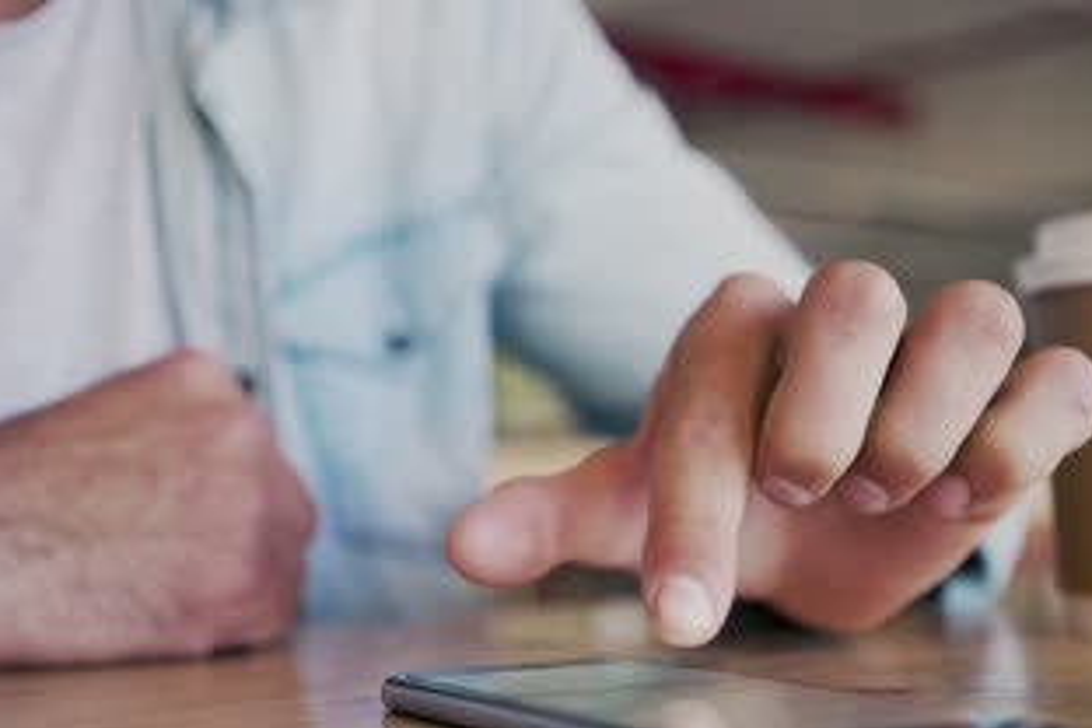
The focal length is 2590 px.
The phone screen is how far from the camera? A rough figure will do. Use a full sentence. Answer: Relative to the camera, the phone screen sits at a depth of 517 millimeters.
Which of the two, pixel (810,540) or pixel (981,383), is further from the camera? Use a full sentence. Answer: Of the two, pixel (810,540) and pixel (981,383), the farther is pixel (810,540).
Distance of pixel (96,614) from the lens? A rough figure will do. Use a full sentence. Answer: The distance between the lens and pixel (96,614) is 719 millimeters.
